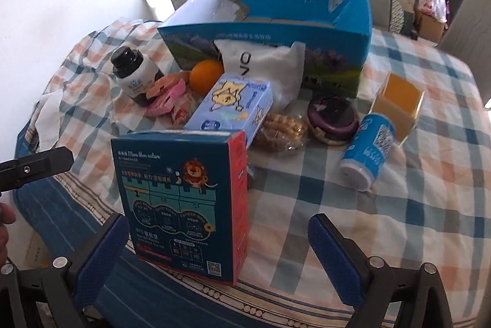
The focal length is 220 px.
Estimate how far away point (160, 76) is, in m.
0.399
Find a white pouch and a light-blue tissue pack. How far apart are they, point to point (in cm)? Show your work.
White pouch: at (262, 65), depth ≈ 25.1 cm
Light-blue tissue pack: at (233, 108), depth ≈ 24.4 cm
Gap across the image ≈ 6.7 cm
Depth gap = 25.1 - 24.4 = 0.7 cm
Straight-line distance = √(gap across the image² + depth gap²) = √(6.7² + 0.7²) = 6.7 cm
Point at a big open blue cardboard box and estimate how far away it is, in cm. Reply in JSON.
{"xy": [291, 26], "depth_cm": 22.4}
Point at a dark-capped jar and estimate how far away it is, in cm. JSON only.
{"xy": [135, 74], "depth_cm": 35.6}
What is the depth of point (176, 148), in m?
0.183
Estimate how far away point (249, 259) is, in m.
0.233
